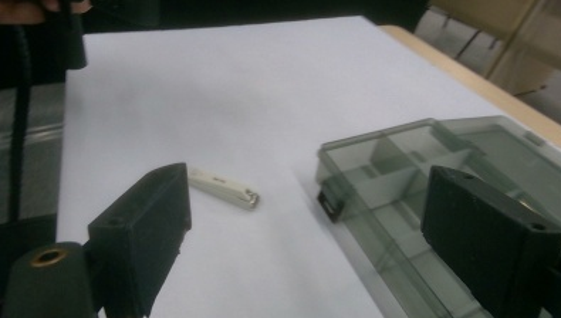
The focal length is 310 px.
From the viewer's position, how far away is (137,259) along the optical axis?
0.07 metres

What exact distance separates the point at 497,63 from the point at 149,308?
1932 mm

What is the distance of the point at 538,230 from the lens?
6.3cm

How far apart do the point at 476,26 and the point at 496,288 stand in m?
1.96

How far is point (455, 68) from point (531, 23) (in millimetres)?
1301

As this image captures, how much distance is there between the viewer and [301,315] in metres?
0.20

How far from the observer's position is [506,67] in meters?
1.55

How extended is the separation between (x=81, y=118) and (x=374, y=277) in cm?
31.2

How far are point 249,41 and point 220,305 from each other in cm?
38.8

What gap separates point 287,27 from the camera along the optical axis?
0.53 meters

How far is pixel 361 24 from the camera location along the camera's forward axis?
56.8 centimetres

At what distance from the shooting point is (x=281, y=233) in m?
0.24

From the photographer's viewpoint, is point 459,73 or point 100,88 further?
point 459,73

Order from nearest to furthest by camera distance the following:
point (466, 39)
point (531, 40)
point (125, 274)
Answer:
point (125, 274) → point (531, 40) → point (466, 39)

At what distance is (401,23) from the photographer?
46.36 inches

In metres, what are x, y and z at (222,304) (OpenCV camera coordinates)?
(-0.038, 0.095, 0.199)

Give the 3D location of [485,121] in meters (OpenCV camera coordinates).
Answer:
(0.229, -0.042, 0.346)

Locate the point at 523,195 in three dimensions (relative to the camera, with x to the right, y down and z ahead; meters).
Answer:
(0.191, 0.029, 0.243)

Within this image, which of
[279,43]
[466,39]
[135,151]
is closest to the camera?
[135,151]

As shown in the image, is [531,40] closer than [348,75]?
No

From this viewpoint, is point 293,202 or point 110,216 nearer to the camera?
point 110,216

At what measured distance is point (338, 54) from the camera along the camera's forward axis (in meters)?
0.47

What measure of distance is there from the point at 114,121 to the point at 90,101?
48 millimetres
